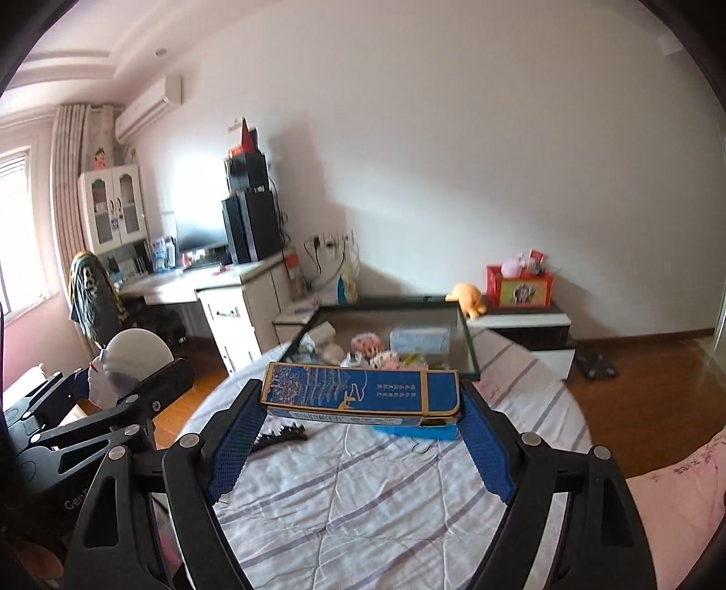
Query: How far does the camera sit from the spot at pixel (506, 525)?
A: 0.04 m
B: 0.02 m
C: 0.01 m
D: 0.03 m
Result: A
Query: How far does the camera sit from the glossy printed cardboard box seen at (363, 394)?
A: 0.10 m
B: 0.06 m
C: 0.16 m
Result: A
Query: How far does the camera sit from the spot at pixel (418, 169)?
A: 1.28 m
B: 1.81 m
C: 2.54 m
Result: A
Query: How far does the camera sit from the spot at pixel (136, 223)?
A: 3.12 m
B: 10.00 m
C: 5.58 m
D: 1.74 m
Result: D
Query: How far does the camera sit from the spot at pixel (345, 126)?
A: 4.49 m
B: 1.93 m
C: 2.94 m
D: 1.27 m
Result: D
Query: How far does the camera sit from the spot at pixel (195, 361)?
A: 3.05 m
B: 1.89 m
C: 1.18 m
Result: B
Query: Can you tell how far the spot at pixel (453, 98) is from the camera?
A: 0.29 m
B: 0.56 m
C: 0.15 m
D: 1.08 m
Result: D
